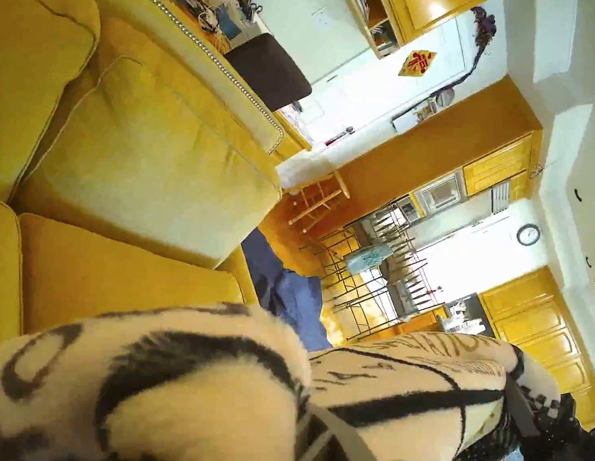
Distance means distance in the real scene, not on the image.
point 398,83 to point 483,122 dist: 0.94 m
measured depth of point 512,42: 3.08 m
distance from point 386,189 to point 512,42: 1.61 m
further back: point 386,189 or point 202,94: point 386,189
estimated depth of point 483,122: 3.69 m
point 385,313 vs point 569,138 closest: point 569,138
range to point 398,83: 3.40 m
point 202,94 distance from point 569,138: 3.55 m
